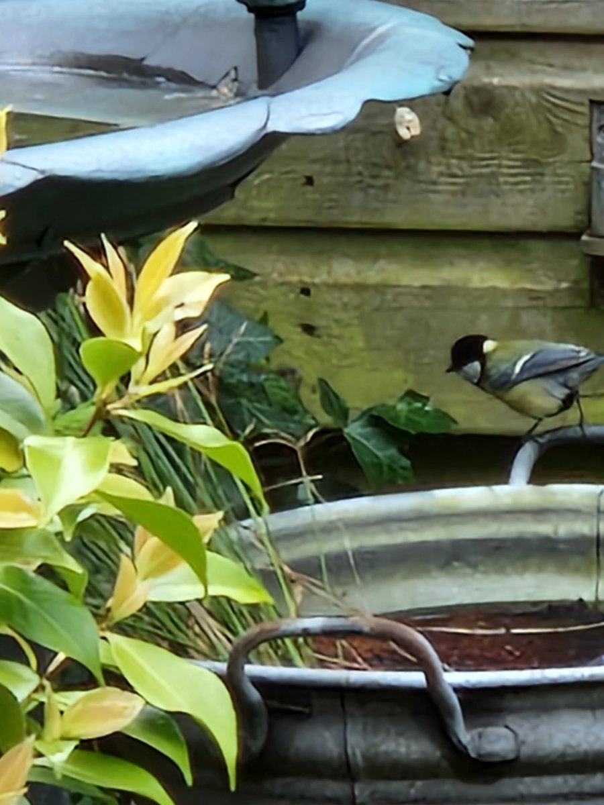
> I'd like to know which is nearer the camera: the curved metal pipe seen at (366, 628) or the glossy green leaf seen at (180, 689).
The glossy green leaf.
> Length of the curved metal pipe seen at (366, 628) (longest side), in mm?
~184 millimetres.
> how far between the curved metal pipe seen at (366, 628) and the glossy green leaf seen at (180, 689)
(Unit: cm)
~26.7 centimetres.
